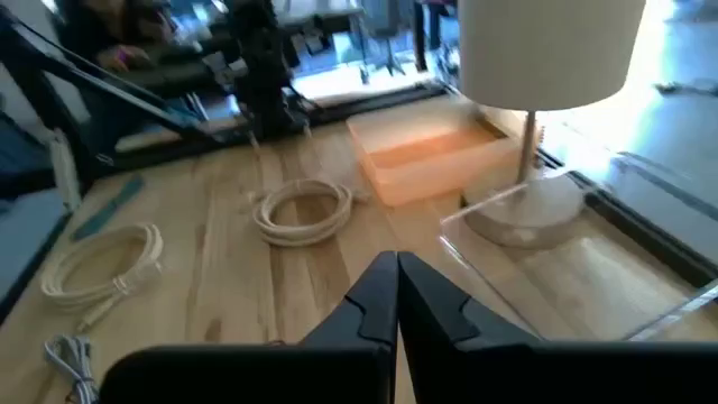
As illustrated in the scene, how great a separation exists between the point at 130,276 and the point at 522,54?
50.0 centimetres

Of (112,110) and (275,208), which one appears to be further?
(112,110)

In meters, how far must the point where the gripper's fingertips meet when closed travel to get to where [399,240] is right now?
0.35

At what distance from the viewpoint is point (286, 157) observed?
0.67 m

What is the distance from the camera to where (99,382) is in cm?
34.8

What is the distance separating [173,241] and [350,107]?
0.46 metres

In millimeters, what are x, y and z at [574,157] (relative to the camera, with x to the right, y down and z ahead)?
(323, -69, 557)

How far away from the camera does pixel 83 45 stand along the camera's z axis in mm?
1431

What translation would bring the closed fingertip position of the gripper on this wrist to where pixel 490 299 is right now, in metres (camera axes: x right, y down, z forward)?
(0.117, 0.080, 0.261)

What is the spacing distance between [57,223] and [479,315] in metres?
0.73

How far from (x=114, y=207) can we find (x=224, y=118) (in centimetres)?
34.4

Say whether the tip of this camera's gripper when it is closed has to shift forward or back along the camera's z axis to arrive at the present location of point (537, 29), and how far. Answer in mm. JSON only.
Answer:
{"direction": "forward", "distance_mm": 175}

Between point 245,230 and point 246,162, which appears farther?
point 246,162

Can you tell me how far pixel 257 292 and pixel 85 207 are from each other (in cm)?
42.1

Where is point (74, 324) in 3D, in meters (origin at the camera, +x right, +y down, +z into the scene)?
(-0.332, 0.139, 0.408)

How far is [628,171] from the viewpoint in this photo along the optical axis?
51.1cm

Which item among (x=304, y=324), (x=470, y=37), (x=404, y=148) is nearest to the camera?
(x=470, y=37)

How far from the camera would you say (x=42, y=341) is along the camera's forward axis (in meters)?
0.40

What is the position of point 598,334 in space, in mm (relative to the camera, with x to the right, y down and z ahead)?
(211, 120, 326)

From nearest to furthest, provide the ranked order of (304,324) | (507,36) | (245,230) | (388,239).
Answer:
(507,36) → (304,324) → (388,239) → (245,230)

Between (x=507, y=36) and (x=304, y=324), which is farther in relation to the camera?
(x=304, y=324)

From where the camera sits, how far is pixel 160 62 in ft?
3.59

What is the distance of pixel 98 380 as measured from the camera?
0.35 m

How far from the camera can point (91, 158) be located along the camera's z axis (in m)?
0.67

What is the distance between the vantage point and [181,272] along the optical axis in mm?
458

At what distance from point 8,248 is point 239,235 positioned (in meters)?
0.37

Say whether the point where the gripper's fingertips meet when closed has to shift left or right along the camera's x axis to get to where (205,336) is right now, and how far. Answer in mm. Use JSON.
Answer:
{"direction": "left", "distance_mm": 177}
